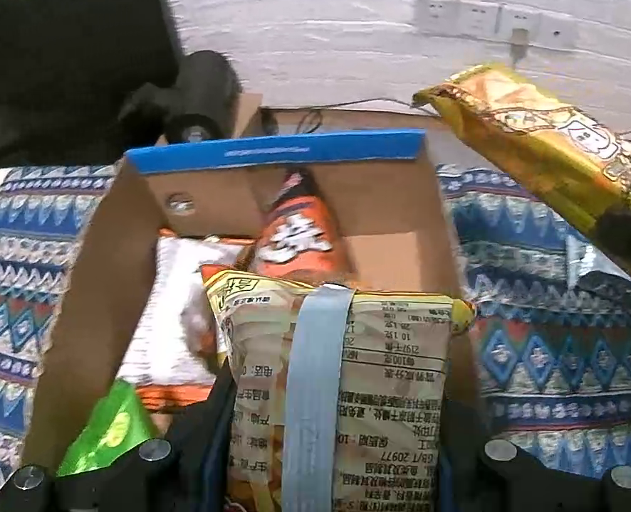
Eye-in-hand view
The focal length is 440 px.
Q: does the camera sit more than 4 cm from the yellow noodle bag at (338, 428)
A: Yes
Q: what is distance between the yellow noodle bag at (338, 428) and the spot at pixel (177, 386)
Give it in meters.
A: Around 0.220 m
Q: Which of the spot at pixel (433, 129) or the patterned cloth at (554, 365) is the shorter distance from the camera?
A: The patterned cloth at (554, 365)
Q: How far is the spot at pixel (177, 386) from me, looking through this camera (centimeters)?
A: Around 27.1 cm
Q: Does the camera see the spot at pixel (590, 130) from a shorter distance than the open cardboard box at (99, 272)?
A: Yes
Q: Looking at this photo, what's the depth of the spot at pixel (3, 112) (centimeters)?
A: Around 43.3 cm
